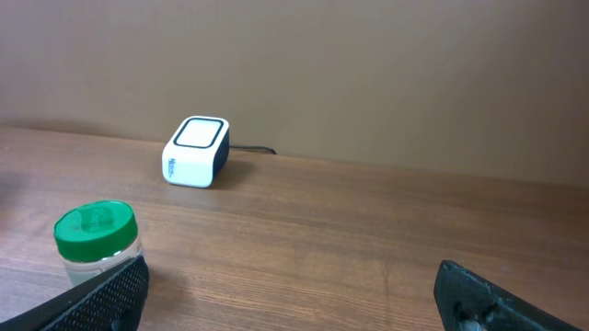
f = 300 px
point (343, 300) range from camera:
31 cm
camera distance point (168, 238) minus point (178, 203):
-7 cm
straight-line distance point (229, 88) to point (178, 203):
26 cm
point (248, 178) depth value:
54 cm
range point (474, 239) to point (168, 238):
42 cm
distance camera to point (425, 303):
31 cm
